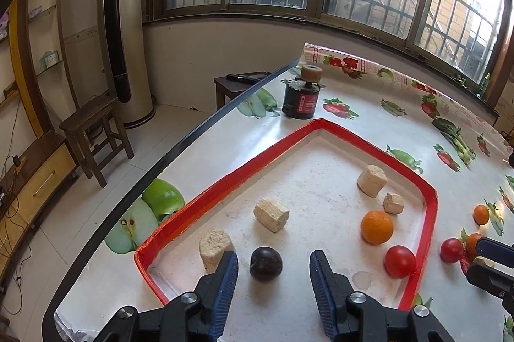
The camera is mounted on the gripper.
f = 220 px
Q: A point further along the ray from the beige crumbly block at (271,212) past the glossy red tomato at (399,257) lies on which side of the glossy red tomato at (399,257), right or left?
A: left B: right
A: B
Q: To approach the glossy red tomato at (399,257), should a gripper at the image's centre head right or left in the picture?
A: left B: right
A: B
